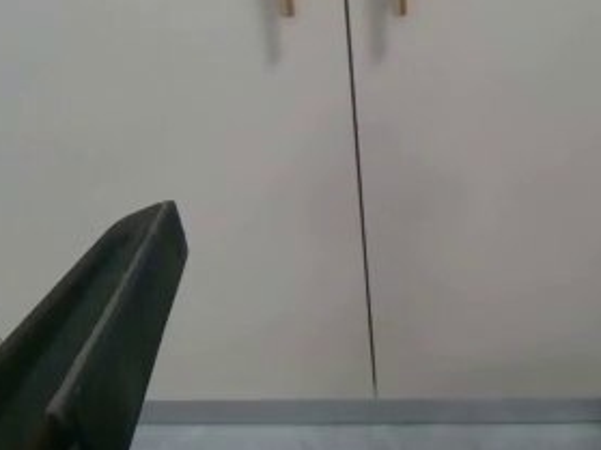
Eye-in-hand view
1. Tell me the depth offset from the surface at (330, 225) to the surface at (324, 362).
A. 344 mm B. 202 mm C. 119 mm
C
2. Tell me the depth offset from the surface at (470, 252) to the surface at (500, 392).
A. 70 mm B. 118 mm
B
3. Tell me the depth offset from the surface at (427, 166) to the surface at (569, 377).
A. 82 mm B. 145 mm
B
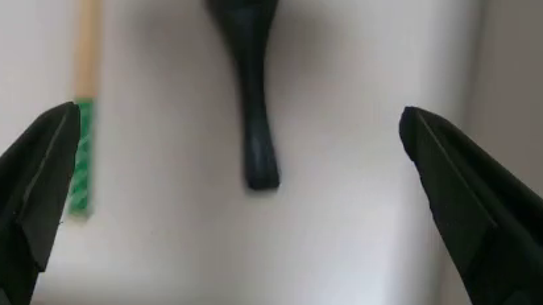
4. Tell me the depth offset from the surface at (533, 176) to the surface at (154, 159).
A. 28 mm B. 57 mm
B
